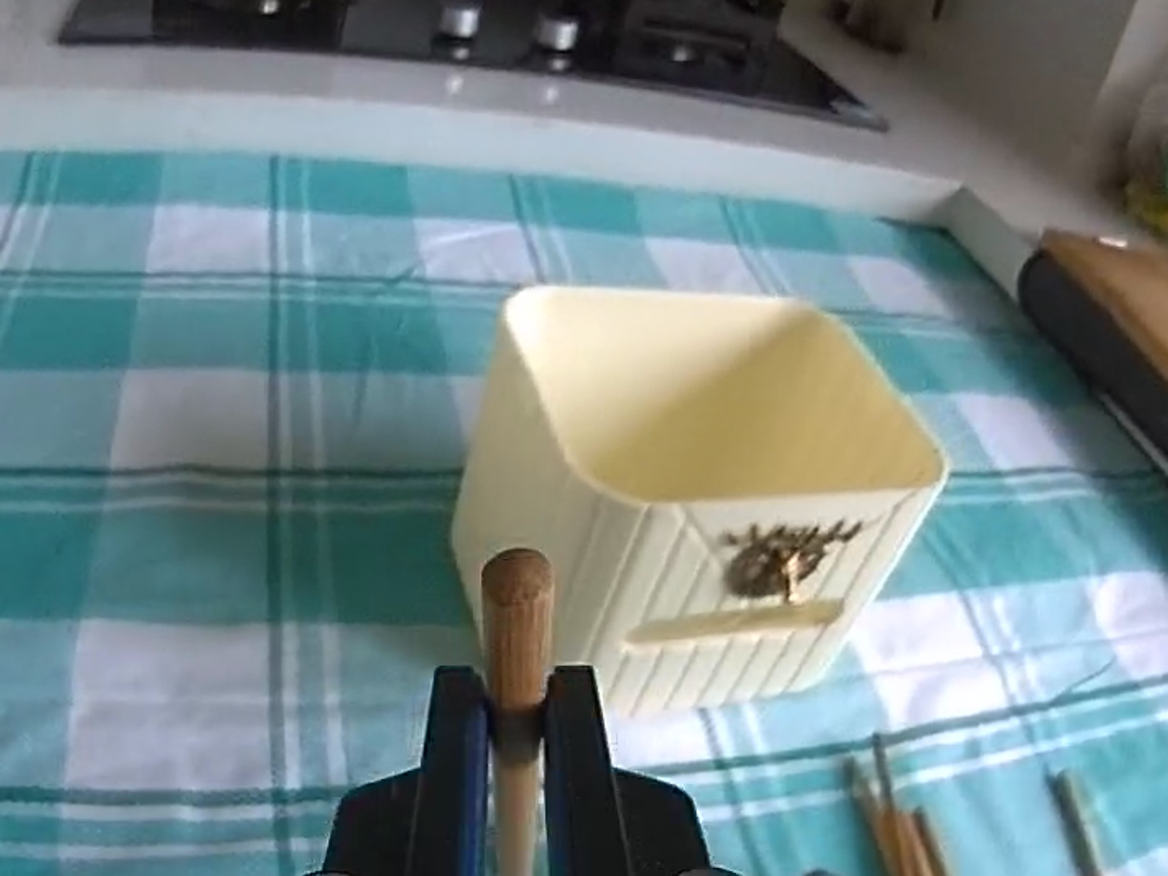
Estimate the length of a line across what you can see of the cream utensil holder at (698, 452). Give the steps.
True span ≈ 17.7 cm
Edge pixels: (688, 707), (709, 295)
Apparent span = √((709 − 688)² + (707 − 295)²) = 413 px
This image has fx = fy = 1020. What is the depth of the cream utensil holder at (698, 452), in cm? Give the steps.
Depth = focal length × true span / apparent span = 1020 × 17.7 / 413 = 43.7 cm
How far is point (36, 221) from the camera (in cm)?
60.4
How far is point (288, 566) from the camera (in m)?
0.435
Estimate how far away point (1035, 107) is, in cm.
101.8
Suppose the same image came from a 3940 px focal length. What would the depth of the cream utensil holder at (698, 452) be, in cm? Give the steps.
Depth = focal length × true span / apparent span = 3940 × 17.7 / 413 = 168.9 cm
